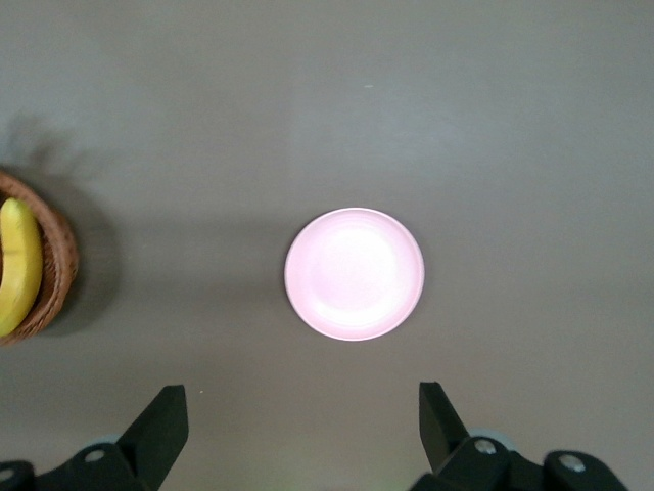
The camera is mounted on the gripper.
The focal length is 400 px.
(1) Relative to where the hand is now, is the pink plate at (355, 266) left or right?
Solution: Right.
(2) What's the approach-axis offset to the pink plate from the fingertips?
Solution: 41.8 cm.
